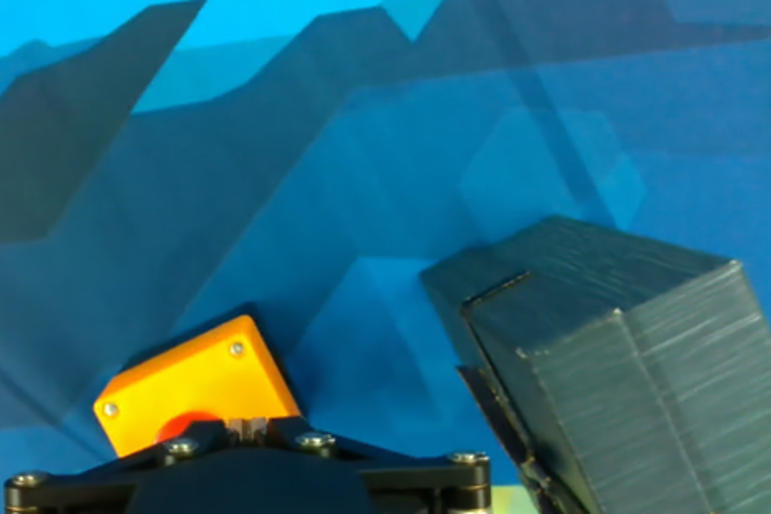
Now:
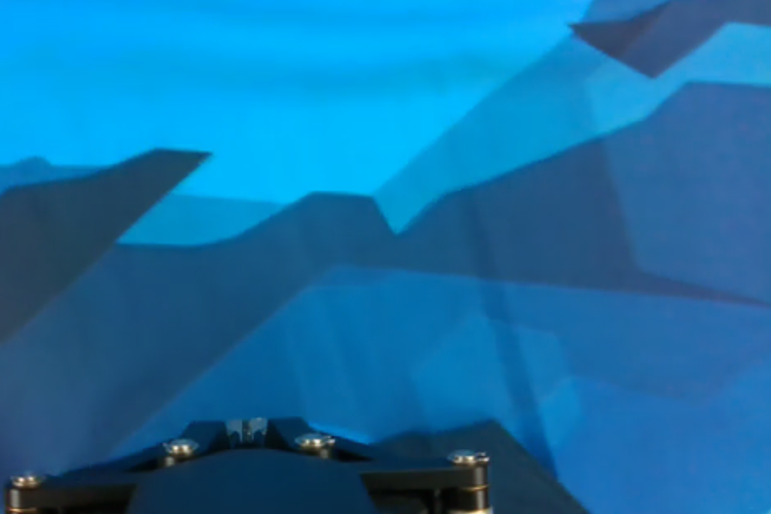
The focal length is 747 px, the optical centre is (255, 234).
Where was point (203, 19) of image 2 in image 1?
out of view
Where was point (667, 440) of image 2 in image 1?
[742, 199]
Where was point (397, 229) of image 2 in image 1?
[413, 35]
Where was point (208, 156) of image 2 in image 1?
[204, 2]
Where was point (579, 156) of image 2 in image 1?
out of view
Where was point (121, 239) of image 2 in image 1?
[134, 110]
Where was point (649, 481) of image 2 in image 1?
[731, 248]
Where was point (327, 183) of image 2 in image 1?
[330, 3]
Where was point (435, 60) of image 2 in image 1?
out of view
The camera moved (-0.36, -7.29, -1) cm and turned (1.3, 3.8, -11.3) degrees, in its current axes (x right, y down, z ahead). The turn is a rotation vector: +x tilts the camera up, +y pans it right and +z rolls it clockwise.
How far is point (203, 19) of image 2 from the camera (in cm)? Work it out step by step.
Match in image 1: out of view, so can't triangulate
Depth ≈ 37.8 cm
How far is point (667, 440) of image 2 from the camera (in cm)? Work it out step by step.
Match in image 1: (742, 199)
Lens distortion: small
Corrected for the turn = (742, 199) rotated by (-1.3, -3.8, 11.3) degrees = (671, 305)
Parallax in y = 305 - 440 = -135 px
Pixels from centre = 305 - 234 = 71 px
Depth = (focal length × move down - pixels from centre × move ahead) / parallax = (747 × (-7.29) - 71 × (-1)) / (-135) = (-5445.63 - (-71)) / (-135) = -5374.63 / (-135) = 39.8 cm
